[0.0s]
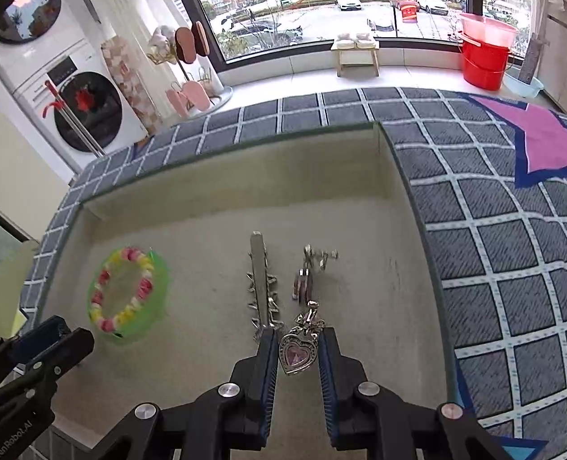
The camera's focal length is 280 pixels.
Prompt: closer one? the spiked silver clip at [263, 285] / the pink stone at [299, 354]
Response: the pink stone

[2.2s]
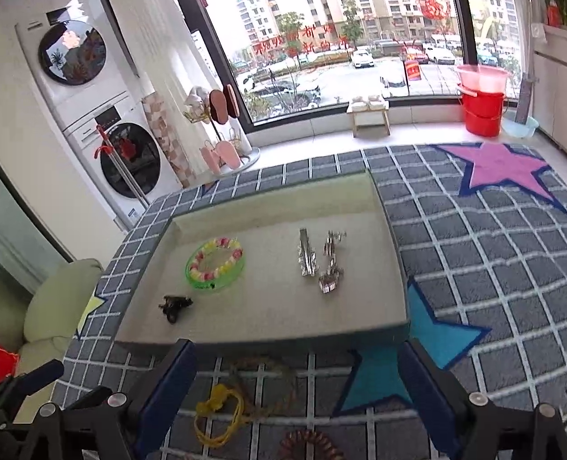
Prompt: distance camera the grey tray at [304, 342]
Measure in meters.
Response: 0.188 meters

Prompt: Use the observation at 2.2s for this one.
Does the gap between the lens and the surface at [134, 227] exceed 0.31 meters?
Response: yes

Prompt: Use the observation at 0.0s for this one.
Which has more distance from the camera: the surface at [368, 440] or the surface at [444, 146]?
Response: the surface at [444, 146]

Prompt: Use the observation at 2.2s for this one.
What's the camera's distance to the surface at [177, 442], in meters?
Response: 0.171 meters

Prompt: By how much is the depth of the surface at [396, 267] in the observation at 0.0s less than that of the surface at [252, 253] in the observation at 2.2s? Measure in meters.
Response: 0.173 meters

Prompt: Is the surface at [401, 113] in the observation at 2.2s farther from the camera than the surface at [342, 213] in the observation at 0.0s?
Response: yes

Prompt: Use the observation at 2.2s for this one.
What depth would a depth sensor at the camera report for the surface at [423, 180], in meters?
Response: 0.331 meters

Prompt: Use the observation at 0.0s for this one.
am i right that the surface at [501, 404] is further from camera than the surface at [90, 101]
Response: no

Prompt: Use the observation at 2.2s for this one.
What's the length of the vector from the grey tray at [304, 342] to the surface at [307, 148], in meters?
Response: 1.805 meters

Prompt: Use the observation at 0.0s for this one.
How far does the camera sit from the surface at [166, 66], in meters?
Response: 1.452 meters

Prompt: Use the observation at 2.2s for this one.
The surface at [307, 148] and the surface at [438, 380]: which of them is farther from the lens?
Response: the surface at [307, 148]

